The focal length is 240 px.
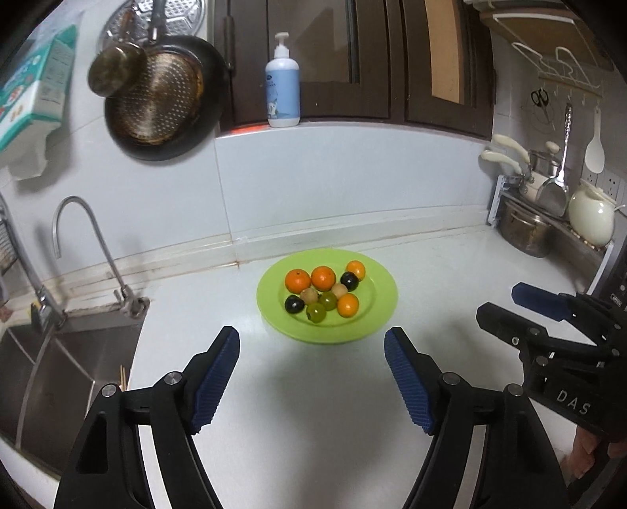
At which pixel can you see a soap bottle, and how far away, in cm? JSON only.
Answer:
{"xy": [282, 93], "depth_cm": 33.7}

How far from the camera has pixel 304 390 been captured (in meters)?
0.241

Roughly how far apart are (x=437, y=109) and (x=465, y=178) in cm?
18.9

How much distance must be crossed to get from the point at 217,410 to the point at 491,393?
0.263 metres

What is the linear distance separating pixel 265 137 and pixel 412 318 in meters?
0.367

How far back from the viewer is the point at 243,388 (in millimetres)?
242

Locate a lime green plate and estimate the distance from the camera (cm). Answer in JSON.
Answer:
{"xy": [377, 315], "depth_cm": 31.7}

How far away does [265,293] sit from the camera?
0.360 meters

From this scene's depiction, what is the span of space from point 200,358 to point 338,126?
0.415 m

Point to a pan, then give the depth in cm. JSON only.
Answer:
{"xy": [164, 101], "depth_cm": 25.1}

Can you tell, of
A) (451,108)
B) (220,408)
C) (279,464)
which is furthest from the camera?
(451,108)

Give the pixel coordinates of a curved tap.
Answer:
[98,232]

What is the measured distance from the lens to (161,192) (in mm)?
360

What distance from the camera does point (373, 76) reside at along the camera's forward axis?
0.400 meters

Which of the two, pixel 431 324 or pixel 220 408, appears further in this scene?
pixel 431 324

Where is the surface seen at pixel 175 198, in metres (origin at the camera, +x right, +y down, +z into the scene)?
(-0.243, -0.102, 0.375)

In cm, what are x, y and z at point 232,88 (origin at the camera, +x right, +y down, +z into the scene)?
(-14.9, -31.0, 35.6)

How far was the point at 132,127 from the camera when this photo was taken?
255 millimetres

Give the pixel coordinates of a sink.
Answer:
[65, 362]

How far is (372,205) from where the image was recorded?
0.490m

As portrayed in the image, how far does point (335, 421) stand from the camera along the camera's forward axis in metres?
0.208
